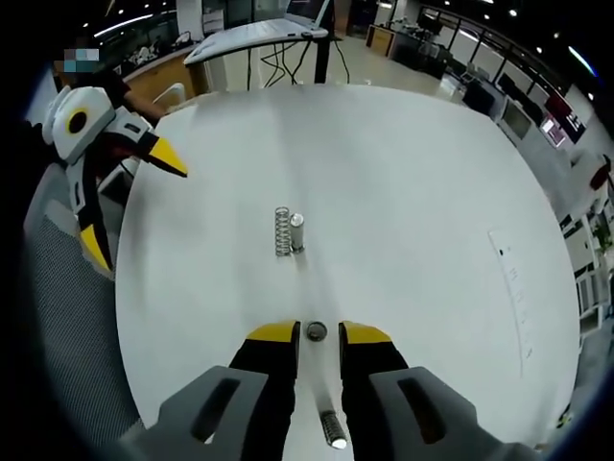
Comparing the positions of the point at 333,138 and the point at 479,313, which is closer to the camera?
the point at 479,313

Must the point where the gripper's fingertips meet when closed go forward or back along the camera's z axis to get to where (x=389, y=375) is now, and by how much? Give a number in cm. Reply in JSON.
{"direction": "back", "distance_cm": 7.1}

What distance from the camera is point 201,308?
0.585 feet

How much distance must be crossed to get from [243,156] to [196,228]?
126 mm

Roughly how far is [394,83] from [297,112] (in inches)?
125.21

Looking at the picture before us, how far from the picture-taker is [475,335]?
7.06 inches

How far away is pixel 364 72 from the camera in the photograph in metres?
2.364

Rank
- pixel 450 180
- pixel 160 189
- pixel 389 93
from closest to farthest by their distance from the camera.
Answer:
pixel 160 189, pixel 450 180, pixel 389 93

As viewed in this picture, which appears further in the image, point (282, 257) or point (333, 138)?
point (333, 138)

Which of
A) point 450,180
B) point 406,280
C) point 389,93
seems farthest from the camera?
point 389,93

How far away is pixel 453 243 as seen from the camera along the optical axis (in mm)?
234

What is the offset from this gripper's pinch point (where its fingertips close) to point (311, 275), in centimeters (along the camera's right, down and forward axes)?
(-0.7, -2.1, 7.9)

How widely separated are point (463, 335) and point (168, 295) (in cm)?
35.7

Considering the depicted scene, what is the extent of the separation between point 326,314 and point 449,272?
0.166 m

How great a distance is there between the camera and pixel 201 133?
0.958ft

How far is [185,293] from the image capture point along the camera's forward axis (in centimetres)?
18.2

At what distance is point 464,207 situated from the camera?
0.869 feet

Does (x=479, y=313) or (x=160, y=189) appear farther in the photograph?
(x=160, y=189)

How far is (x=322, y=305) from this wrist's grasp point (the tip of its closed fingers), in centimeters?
6.7

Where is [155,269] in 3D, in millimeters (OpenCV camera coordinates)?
(-192, 42, 188)

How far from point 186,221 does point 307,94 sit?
13.86 inches

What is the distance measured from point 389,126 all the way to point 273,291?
0.352m

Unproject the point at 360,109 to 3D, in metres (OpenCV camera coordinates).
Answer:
(0.093, -0.254, 0.350)

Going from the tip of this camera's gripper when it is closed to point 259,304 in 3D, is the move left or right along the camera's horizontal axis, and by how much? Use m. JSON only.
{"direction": "left", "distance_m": 0.058}

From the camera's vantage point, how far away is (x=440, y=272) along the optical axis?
21.5 cm

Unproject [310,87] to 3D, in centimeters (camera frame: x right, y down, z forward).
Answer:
(-0.9, -34.0, 38.2)

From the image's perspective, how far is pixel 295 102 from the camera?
1.133 ft
